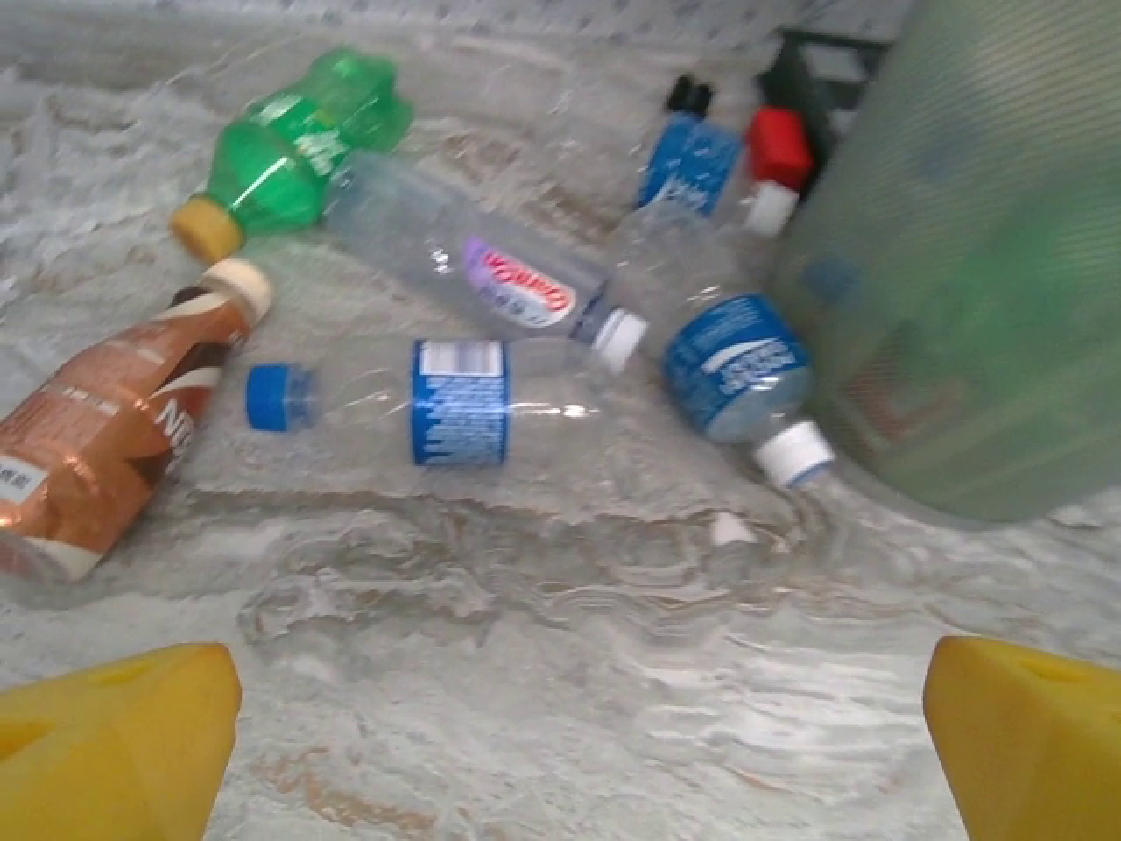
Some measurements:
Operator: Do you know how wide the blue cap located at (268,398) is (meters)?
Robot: Probably around 0.026 meters.
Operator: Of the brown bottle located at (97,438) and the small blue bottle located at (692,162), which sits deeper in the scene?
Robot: The small blue bottle is deeper.
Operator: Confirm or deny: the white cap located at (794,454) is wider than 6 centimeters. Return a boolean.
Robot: False
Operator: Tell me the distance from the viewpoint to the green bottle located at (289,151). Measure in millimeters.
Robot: Somewhere near 347 millimeters.
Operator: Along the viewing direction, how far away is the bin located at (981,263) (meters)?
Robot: Its depth is about 0.255 meters.
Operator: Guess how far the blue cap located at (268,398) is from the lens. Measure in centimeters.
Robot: Estimated at 29.2 centimeters.
